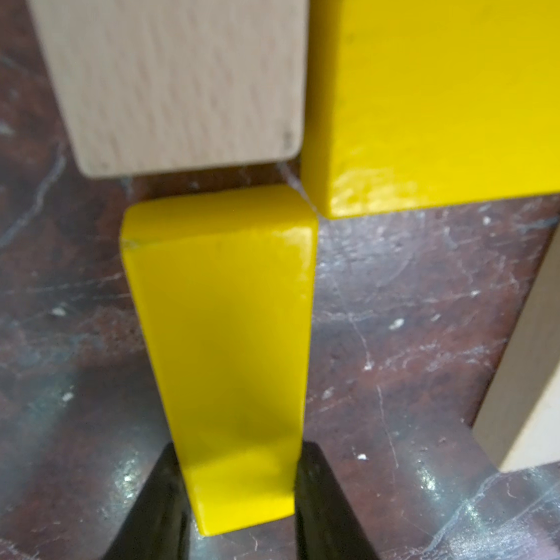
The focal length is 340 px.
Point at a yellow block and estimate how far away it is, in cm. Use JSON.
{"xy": [217, 252], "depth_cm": 5.3}
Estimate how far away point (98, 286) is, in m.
0.068
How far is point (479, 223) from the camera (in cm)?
7.3
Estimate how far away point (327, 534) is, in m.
0.064
